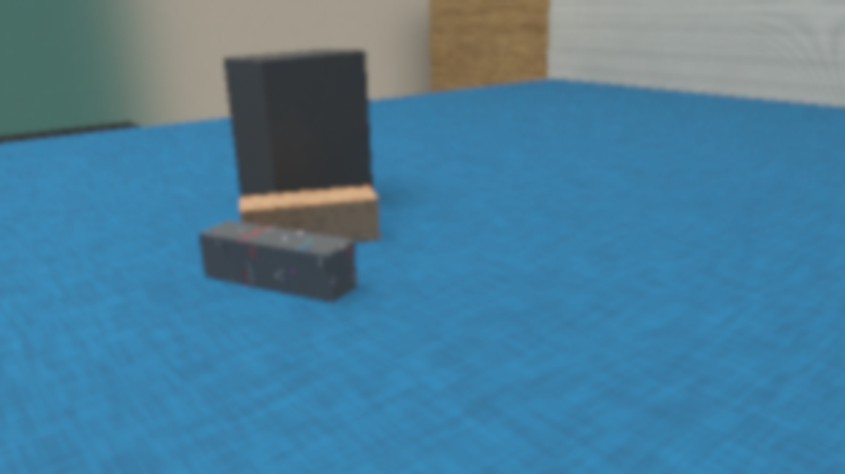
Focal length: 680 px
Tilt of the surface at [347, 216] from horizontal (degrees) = 89
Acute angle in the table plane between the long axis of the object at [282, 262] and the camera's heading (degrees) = 62
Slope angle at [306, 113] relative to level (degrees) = 90
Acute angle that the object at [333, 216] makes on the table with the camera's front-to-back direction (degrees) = 76
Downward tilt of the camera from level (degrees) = 19
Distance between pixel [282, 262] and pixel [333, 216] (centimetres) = 6
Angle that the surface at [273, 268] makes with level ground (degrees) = 90
